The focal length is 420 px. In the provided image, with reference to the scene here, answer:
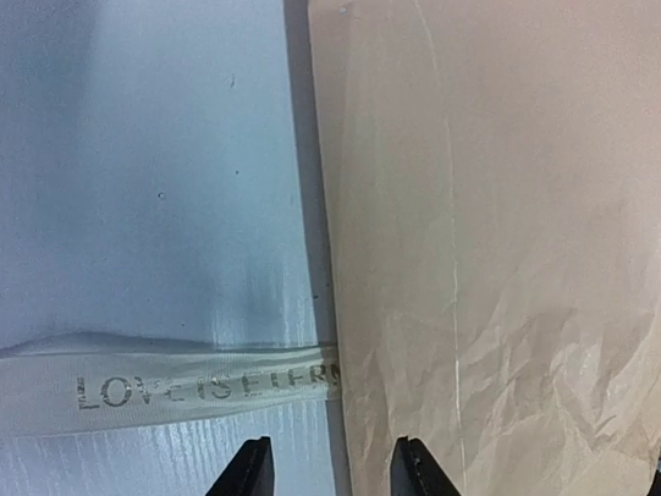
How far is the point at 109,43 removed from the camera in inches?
3.90

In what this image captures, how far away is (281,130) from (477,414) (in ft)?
0.485

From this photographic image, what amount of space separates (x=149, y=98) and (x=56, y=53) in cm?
3.2

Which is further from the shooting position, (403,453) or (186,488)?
(186,488)

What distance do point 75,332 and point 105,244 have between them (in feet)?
0.090

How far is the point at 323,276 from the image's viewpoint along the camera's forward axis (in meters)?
0.143

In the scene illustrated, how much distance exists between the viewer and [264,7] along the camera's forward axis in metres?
0.121

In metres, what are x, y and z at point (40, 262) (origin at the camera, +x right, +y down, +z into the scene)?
(-0.081, 0.004, 0.097)

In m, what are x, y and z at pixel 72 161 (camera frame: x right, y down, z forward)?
(-0.072, -0.024, 0.099)

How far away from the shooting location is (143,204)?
0.363 ft

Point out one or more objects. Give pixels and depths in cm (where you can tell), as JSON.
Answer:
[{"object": "paper", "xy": [506, 265]}, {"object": "ribbon", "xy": [139, 387], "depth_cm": 11.4}]

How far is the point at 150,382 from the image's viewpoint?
11.6cm

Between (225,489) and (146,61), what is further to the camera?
(146,61)

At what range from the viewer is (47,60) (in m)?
0.091

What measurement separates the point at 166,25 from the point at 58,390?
0.114 meters

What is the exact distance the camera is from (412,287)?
0.511 feet

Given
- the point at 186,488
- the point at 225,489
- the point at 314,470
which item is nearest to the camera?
the point at 225,489

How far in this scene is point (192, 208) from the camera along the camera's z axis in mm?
118
